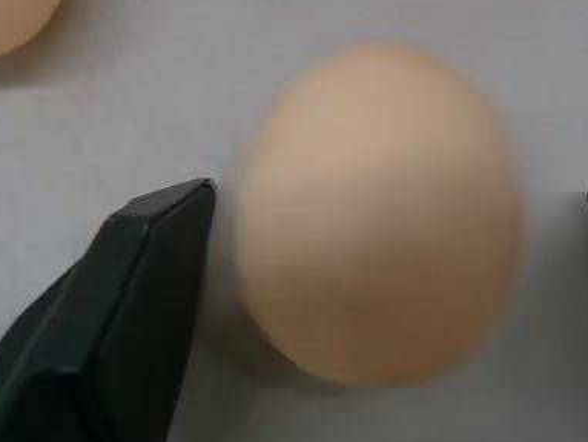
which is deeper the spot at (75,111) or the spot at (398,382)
the spot at (75,111)

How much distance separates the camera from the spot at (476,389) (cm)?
8.9 cm

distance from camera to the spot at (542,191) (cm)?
10.0 cm

